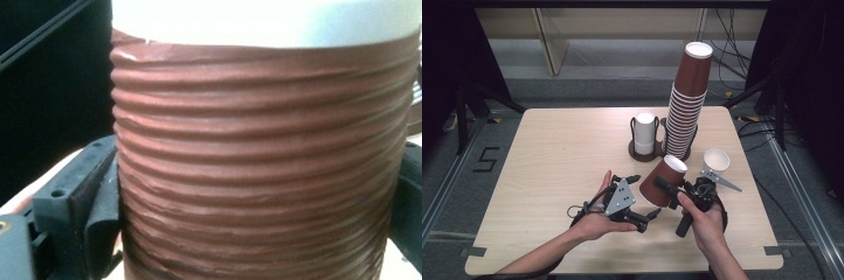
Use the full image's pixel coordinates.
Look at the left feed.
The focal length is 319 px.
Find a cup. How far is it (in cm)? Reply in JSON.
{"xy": [263, 159], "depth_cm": 5.4}
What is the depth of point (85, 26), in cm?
124.6
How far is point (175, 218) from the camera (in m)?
0.061
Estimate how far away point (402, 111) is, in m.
0.064
